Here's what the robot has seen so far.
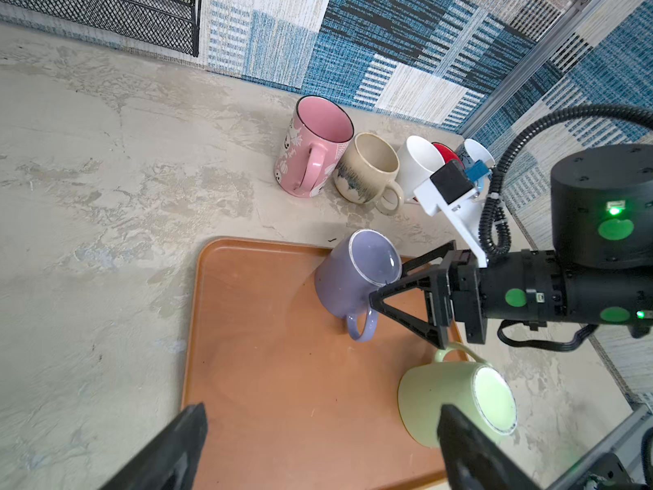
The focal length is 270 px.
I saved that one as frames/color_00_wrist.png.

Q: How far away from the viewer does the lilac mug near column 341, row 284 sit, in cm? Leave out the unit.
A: 32.9
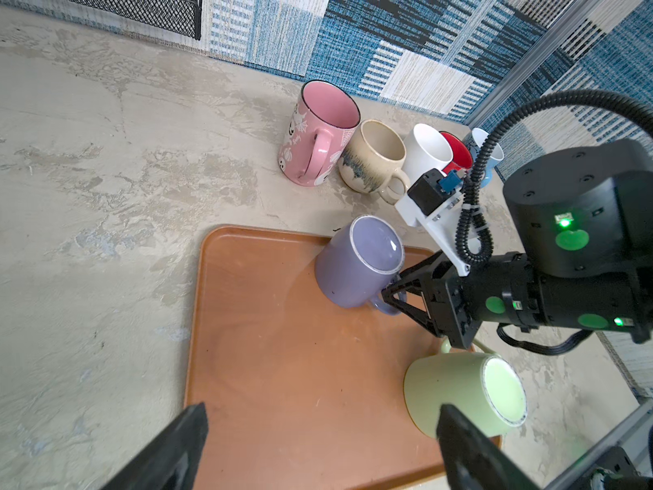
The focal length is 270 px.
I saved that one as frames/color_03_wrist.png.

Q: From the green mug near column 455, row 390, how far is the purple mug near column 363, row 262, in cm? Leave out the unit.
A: 15.2
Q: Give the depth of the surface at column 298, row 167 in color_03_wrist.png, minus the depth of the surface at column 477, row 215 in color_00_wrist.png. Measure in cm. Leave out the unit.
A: 14.9
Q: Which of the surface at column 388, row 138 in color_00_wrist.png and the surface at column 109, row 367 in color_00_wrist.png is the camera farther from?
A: surface at column 388, row 138 in color_00_wrist.png
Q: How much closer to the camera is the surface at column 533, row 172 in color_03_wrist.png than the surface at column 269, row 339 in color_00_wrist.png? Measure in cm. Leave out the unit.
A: 12.7
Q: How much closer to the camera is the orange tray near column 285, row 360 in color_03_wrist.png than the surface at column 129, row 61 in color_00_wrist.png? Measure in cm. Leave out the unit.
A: 12.9
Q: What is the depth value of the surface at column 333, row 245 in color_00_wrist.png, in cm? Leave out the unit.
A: 42.5
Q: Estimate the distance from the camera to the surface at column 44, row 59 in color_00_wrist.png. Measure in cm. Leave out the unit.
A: 36.8
